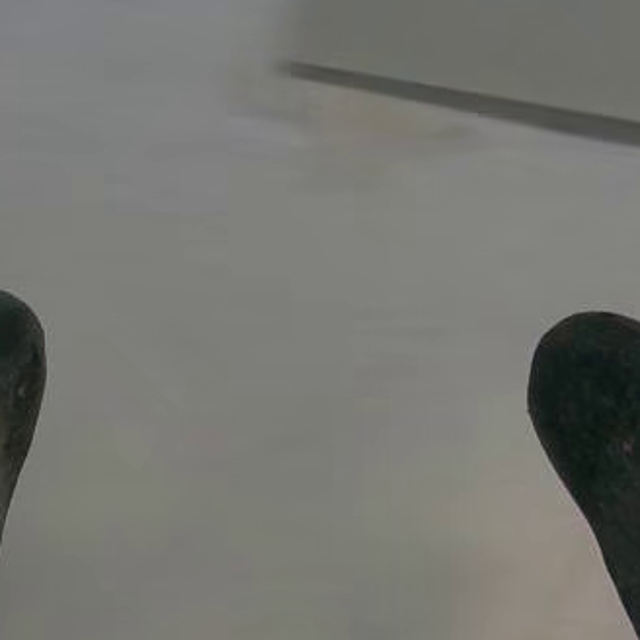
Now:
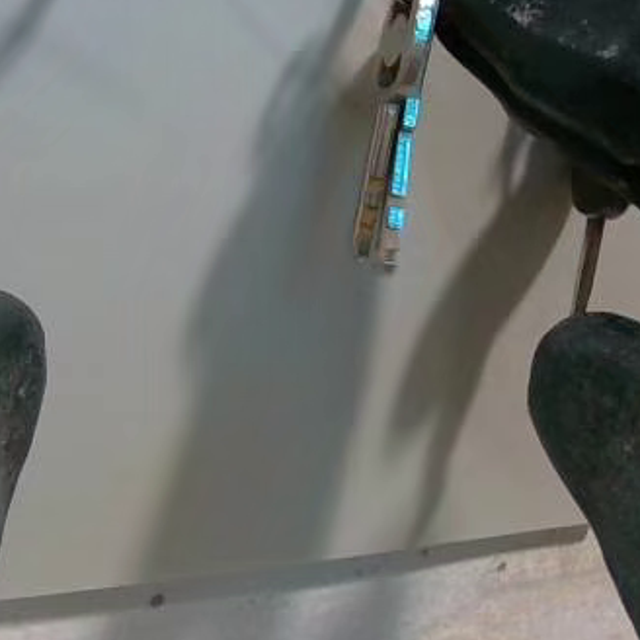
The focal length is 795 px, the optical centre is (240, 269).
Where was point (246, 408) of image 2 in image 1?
[609, 17]
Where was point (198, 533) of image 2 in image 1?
[569, 89]
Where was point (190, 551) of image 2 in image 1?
[563, 99]
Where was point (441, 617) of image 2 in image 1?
out of view
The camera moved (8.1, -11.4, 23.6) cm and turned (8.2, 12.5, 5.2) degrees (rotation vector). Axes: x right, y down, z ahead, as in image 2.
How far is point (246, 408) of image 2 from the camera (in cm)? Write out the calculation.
Match in image 1: (609, 17)
Lens distortion: small
With the camera's turn undone = (609, 17) rotated by (-8.2, -12.5, -5.2) degrees = (390, 129)
Disparity in y = 129 - 408 = -279 px
Pixels from centre = 129 - 269 = -140 px
Depth = (focal length · move down - pixels from centre · move ahead) / disparity = (795 · (-11.4) - (-140) · 23.6) / (-279) = (-9063 - (-3304)) / (-279) = -5759 / (-279) = 20.6 cm
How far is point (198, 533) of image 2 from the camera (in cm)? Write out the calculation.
Match in image 1: (569, 89)
Lens distortion: small
With the camera's turn undone = (569, 89) rotated by (-8.2, -12.5, -5.2) degrees = (364, 194)
Disparity in y = 194 - 533 = -339 px
Pixels from centre = 194 - 269 = -75 px
Depth = (focal length · move down - pixels from centre · move ahead) / disparity = (795 · (-11.4) - (-75) · 23.6) / (-339) = (-9063 - (-1770)) / (-339) = -7293 / (-339) = 21.5 cm
